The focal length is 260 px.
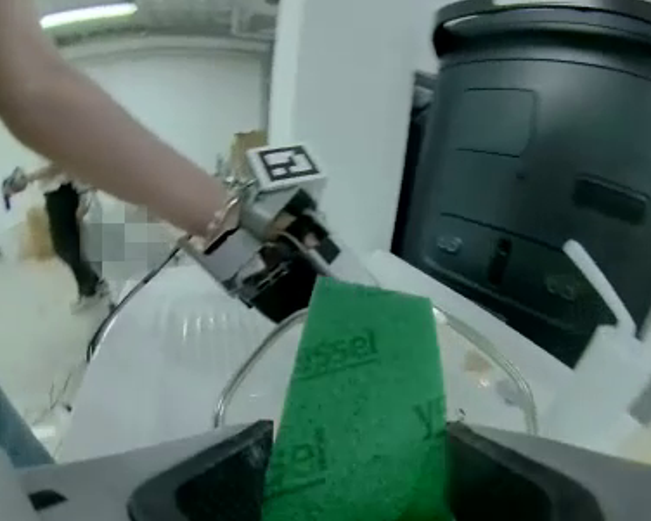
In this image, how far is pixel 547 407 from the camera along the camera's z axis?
0.18 m

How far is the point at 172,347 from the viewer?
0.950ft

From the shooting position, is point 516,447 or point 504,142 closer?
point 516,447

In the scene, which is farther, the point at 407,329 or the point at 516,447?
the point at 407,329

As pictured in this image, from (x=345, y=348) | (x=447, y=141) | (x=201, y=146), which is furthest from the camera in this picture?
(x=201, y=146)

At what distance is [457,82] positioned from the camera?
45.5cm

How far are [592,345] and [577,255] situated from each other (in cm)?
7.6

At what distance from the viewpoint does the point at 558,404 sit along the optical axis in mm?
155

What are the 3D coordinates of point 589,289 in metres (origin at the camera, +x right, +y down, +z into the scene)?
(0.419, 0.033, 0.295)

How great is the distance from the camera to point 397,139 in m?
0.52

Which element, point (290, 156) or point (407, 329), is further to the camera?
point (290, 156)

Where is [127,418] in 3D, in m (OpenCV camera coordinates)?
(-0.193, 0.140, 0.191)

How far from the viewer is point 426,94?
31.09 inches

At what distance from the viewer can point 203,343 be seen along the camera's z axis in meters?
0.31

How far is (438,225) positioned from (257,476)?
1.837ft

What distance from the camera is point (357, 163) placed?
19.72 inches

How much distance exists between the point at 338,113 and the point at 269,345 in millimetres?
413

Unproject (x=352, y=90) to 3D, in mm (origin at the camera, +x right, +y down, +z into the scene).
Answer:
(43, -317, 451)

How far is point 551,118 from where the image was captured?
321mm

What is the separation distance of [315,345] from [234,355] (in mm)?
245

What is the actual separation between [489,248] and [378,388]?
18.03 inches

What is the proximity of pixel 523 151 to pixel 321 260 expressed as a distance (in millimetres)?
419

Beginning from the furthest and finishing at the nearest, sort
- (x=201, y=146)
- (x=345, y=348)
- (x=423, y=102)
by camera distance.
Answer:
(x=201, y=146) → (x=423, y=102) → (x=345, y=348)
